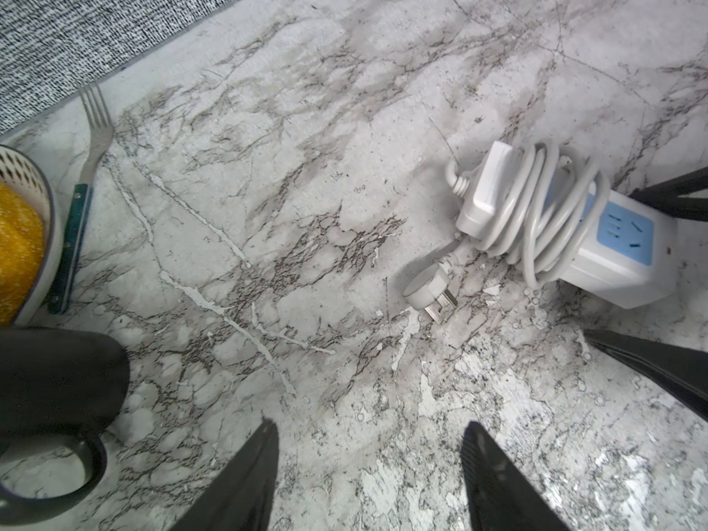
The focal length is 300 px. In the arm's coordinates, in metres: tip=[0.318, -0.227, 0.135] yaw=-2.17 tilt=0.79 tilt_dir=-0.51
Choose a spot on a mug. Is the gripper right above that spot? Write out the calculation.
Mug: pixel (21, 391)
Where the gripper would land: (378, 400)
Error right in the image: about -0.196 m
Error up in the image: about 0.009 m
Image right, in the arm's axes = (cos(yaw), sin(yaw)) = (cos(-2.17), sin(-2.17)) = (-0.564, -0.826)
Image up, in the arm's axes = (-sin(yaw), cos(yaw)) = (0.826, -0.564)
Move = error right * image right + error up * image up = -0.196 * (-0.564, -0.826) + 0.009 * (0.826, -0.564) = (0.118, 0.157) m
New position = tip + move = (0.318, -0.227) + (0.118, 0.157) = (0.436, -0.070) m
Distance to move = sqrt(0.118^2 + 0.157^2) = 0.196 m
Lined up (within 0.02 m)? 0.196 >= 0.02, so no
